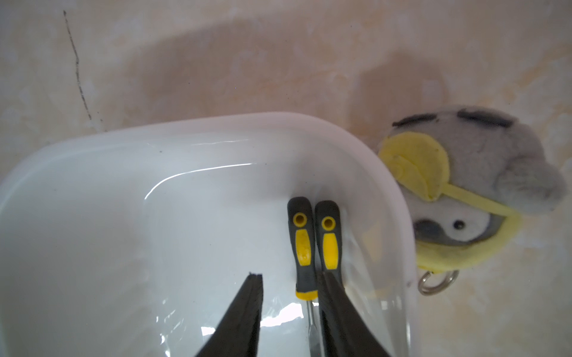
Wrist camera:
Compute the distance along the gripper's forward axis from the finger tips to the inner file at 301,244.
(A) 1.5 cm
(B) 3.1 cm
(B) 3.1 cm

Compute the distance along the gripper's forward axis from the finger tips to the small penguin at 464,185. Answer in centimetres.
0.9 cm

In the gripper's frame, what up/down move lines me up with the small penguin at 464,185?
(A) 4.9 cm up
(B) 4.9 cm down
(A) 4.9 cm up

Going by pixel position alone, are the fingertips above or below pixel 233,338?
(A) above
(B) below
(A) above

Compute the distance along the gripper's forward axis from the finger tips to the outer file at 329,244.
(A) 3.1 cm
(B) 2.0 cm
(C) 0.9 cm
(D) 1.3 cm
(A) 3.1 cm

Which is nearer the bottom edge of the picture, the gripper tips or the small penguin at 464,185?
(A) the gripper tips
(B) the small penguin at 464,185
(A) the gripper tips

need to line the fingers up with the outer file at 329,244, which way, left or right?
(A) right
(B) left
(A) right

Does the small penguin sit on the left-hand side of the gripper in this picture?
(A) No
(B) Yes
(A) No

